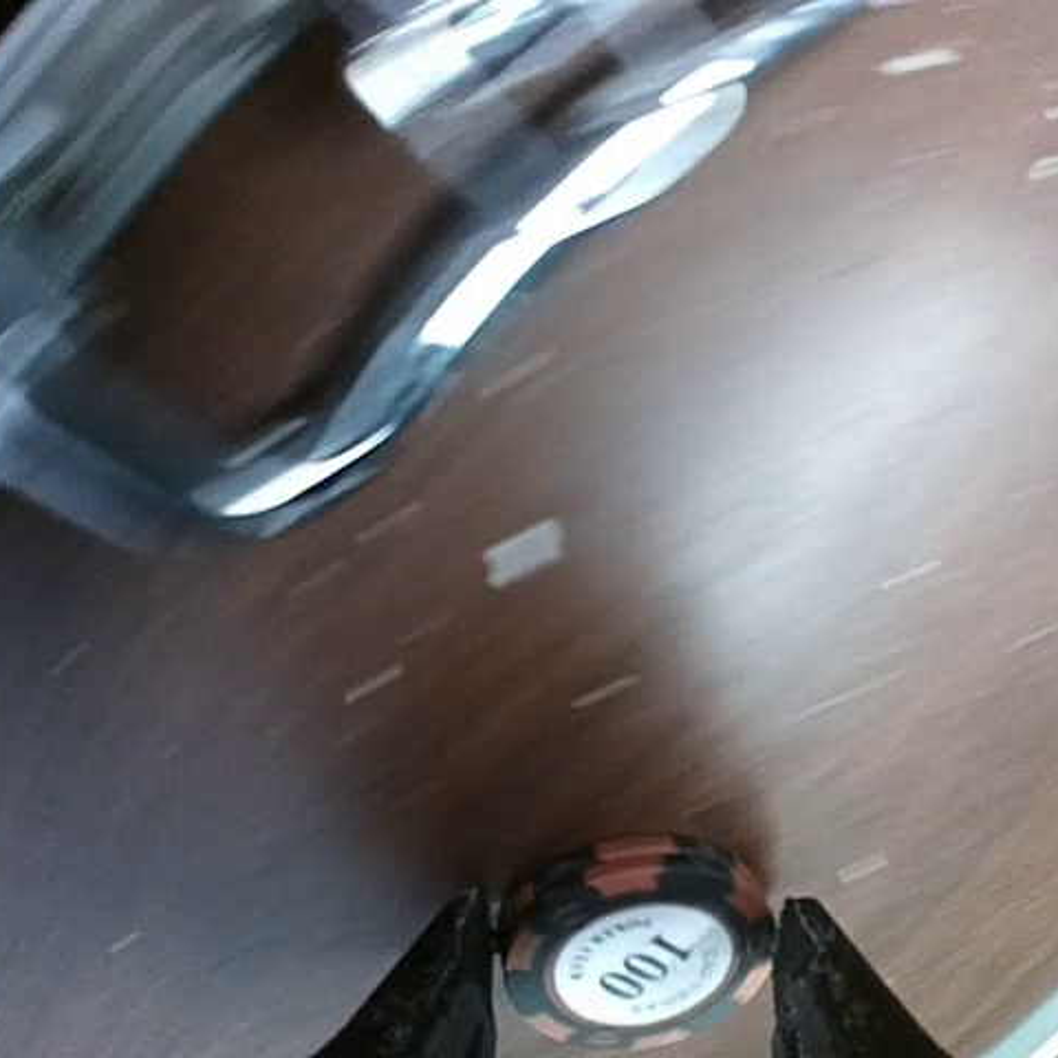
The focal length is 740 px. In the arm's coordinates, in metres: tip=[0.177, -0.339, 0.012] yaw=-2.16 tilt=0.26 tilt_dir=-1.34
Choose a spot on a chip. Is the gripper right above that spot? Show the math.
Chip: pixel (638, 942)
Where the gripper would land: (633, 936)
Error right in the picture ~ 0.000 m
Error up in the picture ~ 0.004 m
Picture right, in the arm's axes = (cos(yaw), sin(yaw)) = (cos(-2.16), sin(-2.16)) = (-0.556, -0.831)
Picture up, in the arm's axes = (-sin(yaw), cos(yaw)) = (0.831, -0.556)
Move = error right * picture right + error up * picture up = 0.000 * (-0.556, -0.831) + 0.004 * (0.831, -0.556) = (0.003, -0.002) m
New position = tip + move = (0.177, -0.339) + (0.003, -0.002) = (0.180, -0.341) m
Length of the move = sqrt(0.003**2 + (-0.002)**2) = 0.004 m
Lined up (within 0.02 m)? 0.004 < 0.02, so yes
